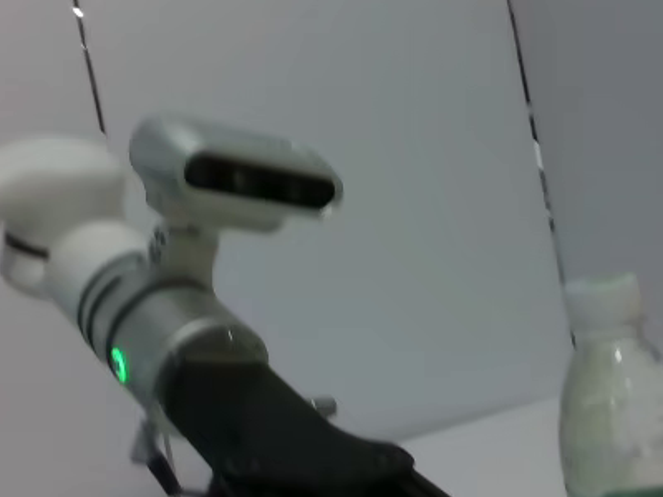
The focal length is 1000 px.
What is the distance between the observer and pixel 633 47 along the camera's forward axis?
32.05 inches

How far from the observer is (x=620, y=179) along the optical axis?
86.9cm

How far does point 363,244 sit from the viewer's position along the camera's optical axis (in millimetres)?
932

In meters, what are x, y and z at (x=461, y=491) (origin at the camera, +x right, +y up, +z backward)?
(0.097, -0.181, -0.750)

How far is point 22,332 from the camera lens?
855 mm

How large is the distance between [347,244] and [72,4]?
316 millimetres

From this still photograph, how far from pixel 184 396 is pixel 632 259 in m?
0.55

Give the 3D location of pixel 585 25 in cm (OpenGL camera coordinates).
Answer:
(22.3, 19.5, -86.7)

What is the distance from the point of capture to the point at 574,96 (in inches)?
35.61

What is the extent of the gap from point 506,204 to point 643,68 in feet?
0.69

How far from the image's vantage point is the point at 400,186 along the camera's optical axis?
940mm

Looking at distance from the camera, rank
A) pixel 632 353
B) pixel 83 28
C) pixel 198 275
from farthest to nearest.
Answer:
pixel 83 28
pixel 198 275
pixel 632 353

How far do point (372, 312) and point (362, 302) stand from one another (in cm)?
1.4

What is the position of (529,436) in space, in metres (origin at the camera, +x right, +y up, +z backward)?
(0.170, -0.162, -0.862)

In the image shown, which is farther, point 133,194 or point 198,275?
point 133,194

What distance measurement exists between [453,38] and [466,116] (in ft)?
0.25

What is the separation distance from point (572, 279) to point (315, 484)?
2.046 ft

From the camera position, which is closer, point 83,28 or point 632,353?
point 632,353

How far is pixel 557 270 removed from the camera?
3.229 feet

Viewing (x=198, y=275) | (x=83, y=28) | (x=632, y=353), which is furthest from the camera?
(x=83, y=28)

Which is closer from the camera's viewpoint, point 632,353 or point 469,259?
point 632,353

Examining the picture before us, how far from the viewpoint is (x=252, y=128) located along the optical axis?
901mm

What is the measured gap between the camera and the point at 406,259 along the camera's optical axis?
0.94 metres
